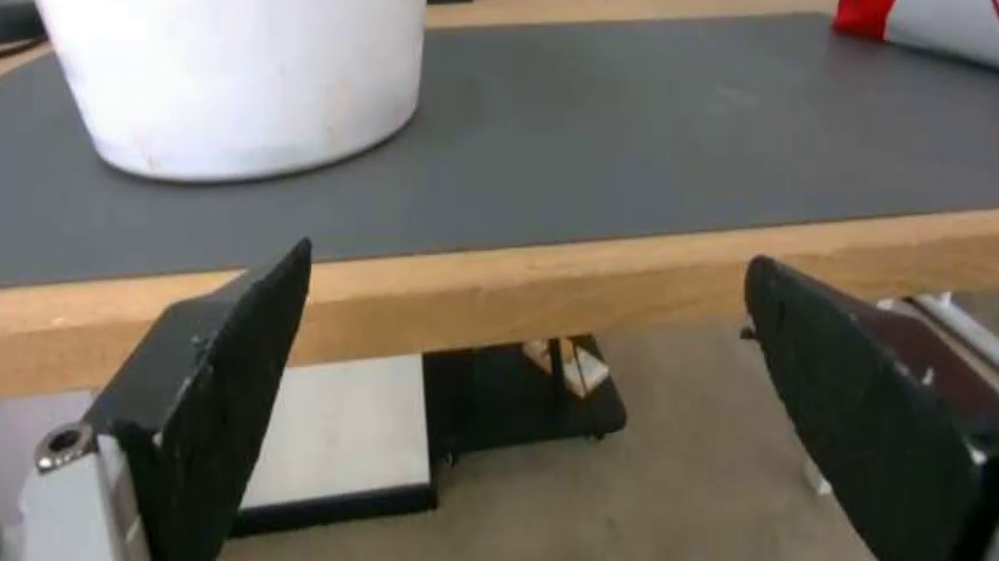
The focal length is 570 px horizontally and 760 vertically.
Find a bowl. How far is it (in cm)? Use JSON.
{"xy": [226, 41], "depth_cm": 25.5}
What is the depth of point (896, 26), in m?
0.490
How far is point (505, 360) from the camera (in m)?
1.450
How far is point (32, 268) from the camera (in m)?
0.238
